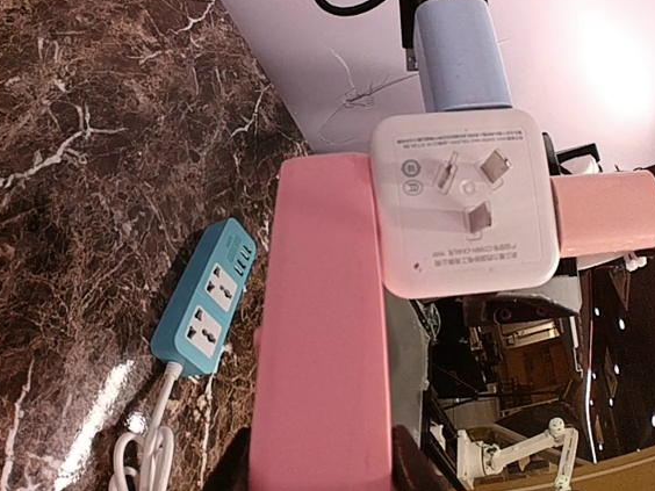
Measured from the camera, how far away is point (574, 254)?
4.54 inches

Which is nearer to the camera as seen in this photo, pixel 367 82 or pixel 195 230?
pixel 195 230

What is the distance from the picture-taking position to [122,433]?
230 mm

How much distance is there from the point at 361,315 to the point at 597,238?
8.2cm

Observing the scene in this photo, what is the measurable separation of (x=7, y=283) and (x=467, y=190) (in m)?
0.262

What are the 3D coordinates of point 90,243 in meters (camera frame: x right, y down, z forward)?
(-0.180, -0.001, 0.266)

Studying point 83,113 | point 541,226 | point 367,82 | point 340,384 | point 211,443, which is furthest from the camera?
point 367,82

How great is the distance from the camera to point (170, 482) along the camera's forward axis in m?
0.260

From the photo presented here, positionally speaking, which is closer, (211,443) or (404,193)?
(404,193)

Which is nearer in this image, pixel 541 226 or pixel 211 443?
pixel 541 226

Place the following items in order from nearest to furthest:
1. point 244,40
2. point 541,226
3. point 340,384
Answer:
point 340,384 → point 541,226 → point 244,40

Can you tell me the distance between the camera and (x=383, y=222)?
0.380 feet

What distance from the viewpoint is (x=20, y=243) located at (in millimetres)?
212

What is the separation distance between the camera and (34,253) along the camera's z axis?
220 mm

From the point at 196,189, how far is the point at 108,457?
0.892 feet

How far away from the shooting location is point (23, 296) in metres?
0.206

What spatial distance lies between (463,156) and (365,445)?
0.084 m

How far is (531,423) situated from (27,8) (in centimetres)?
322.8

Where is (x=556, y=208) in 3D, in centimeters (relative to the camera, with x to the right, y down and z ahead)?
(7.2, -1.1, 11.1)

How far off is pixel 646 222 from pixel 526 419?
311.8 centimetres

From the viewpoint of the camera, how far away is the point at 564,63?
0.587 metres

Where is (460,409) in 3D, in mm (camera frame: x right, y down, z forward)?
(1242, 1525, 3372)

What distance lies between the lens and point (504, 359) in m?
3.769
